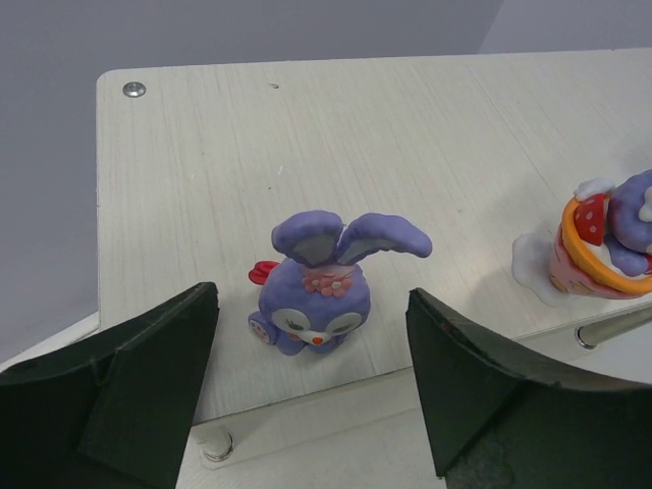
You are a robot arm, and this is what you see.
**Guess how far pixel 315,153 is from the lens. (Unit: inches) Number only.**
8.5

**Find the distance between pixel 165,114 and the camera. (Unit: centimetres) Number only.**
21.5

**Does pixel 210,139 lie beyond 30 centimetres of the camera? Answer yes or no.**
no

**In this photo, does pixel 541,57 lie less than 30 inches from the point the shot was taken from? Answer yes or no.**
yes

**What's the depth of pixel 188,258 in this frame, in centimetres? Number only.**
17.4

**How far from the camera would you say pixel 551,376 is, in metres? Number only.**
0.070

